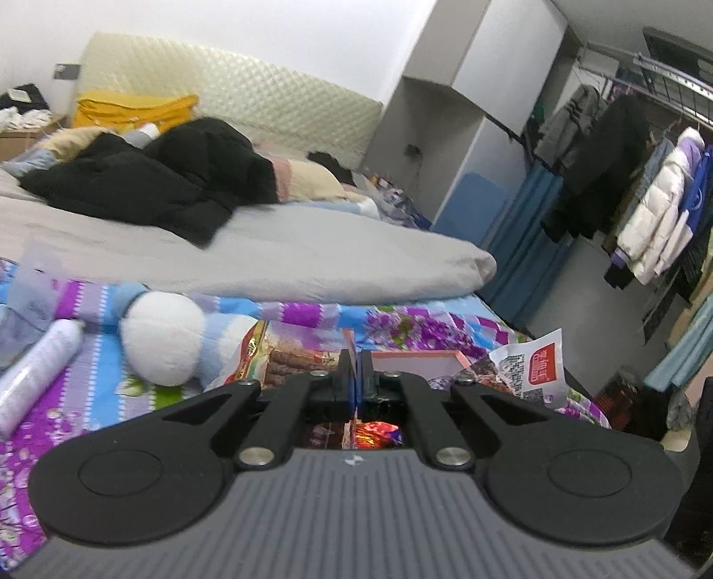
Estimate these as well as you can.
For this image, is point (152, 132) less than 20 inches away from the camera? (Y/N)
N.
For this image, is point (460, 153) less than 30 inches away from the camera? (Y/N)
N.
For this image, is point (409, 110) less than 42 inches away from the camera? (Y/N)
N.
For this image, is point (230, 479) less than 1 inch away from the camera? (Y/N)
N.
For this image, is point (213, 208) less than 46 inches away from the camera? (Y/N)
Y.
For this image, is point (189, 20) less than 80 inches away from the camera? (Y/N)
Y.
